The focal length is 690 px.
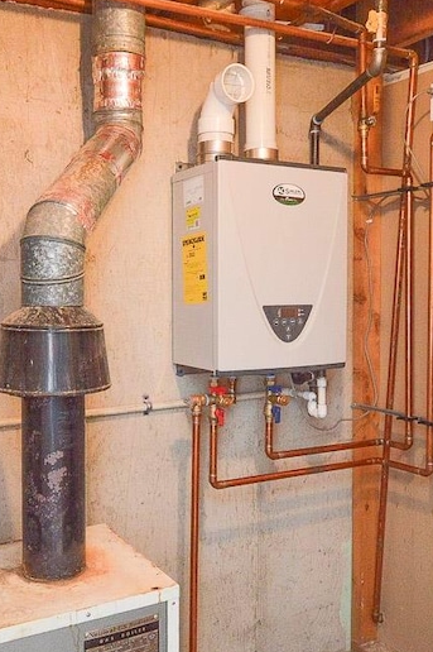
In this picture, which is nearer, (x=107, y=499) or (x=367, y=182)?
(x=107, y=499)

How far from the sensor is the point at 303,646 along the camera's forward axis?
8.43ft

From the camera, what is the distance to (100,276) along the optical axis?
6.96 feet

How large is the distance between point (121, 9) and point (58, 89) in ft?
0.96

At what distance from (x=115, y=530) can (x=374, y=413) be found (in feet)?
3.56

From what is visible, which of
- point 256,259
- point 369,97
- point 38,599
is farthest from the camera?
point 369,97

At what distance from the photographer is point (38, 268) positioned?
1577 mm

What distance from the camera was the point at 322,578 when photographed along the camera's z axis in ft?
8.55

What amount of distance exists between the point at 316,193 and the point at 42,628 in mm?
1439

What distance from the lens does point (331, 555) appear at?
2627 mm

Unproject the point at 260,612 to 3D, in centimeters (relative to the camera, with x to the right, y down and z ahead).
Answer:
(16, 104, 246)

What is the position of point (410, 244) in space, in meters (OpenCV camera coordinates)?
(0.67, -0.28, 2.44)

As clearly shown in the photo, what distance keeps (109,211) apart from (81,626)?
1218 mm

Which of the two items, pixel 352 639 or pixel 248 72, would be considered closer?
pixel 248 72

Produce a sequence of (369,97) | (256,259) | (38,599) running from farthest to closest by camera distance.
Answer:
(369,97)
(256,259)
(38,599)

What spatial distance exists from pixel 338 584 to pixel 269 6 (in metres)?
2.05

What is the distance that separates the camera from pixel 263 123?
215 centimetres

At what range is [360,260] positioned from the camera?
2652 mm

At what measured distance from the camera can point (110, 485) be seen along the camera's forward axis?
7.06 ft

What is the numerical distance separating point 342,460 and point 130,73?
1.58 m

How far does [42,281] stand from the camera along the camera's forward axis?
1.58 meters

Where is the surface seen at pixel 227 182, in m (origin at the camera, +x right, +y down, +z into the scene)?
(0.03, -0.40, 1.99)

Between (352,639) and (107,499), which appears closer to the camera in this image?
(107,499)
